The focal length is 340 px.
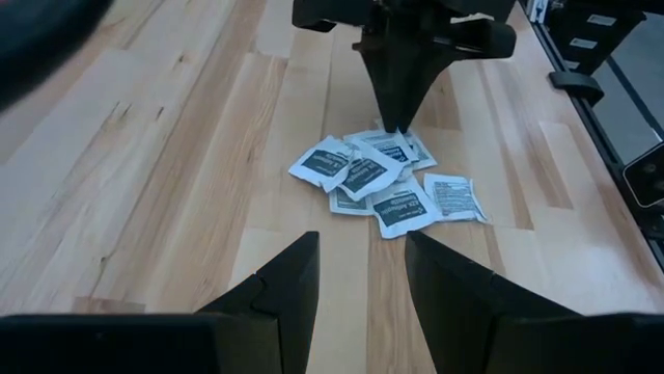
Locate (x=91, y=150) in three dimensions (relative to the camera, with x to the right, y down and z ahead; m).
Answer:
(-0.184, -0.030, 0.253)

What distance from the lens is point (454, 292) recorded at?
0.07 metres

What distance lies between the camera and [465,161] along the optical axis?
29.6 centimetres

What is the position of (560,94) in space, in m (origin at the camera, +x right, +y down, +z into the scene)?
(0.259, -0.110, 0.380)

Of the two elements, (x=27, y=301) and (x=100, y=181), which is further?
(x=100, y=181)

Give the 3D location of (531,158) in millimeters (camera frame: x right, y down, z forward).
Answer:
(184, -30, 310)

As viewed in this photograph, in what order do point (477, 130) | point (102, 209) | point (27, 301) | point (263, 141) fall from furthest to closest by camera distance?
point (477, 130)
point (263, 141)
point (102, 209)
point (27, 301)

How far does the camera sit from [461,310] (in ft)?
0.23

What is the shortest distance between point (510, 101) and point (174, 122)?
13.20 inches

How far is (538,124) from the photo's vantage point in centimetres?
34.2

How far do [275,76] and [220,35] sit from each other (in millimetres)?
89

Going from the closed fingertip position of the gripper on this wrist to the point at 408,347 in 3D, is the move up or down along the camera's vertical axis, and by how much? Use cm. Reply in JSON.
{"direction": "down", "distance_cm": 7.5}

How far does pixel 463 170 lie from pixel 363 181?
9.6 cm

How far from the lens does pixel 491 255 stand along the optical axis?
244mm

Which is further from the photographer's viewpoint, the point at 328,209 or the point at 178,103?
the point at 178,103

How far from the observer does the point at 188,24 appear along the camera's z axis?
0.36m

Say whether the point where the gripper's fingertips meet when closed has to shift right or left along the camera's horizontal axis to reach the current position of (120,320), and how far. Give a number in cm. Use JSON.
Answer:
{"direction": "left", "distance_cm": 3.2}

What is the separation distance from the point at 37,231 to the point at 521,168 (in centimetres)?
37.1

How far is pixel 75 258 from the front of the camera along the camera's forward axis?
20.5cm

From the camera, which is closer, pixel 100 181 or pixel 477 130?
pixel 100 181

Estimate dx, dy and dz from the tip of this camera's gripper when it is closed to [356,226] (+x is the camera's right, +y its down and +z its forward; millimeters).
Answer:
(6, 7, 134)

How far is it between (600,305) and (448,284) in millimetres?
232

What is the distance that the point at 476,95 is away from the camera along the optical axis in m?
0.36

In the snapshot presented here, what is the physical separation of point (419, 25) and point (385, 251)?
0.539 feet

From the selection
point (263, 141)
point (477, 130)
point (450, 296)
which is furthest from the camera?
point (477, 130)

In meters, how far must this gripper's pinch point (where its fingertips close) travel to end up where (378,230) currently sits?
0.14

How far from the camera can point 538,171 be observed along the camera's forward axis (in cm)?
30.1
